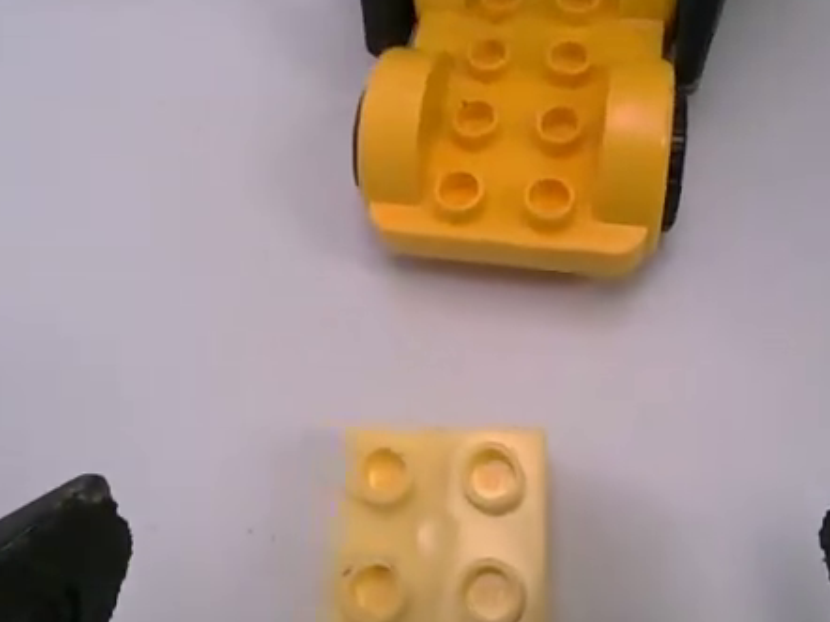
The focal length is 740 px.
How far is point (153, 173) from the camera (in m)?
0.169
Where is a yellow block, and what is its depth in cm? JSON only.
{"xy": [440, 560], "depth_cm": 10.5}
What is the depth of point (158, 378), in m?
0.145
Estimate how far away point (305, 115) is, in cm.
17.2
